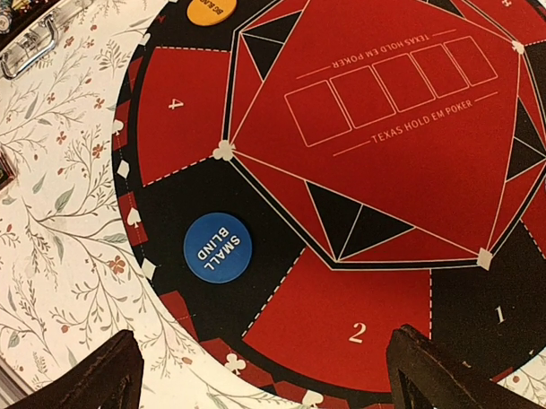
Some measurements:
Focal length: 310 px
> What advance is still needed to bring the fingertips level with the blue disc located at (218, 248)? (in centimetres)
About 10.7 centimetres
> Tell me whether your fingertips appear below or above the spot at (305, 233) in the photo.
Below
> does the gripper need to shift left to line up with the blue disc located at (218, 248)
Yes
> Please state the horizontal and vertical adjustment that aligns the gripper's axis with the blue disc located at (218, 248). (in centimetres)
Left: 3.0 centimetres, down: 3.4 centimetres
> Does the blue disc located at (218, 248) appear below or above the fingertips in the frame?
Above
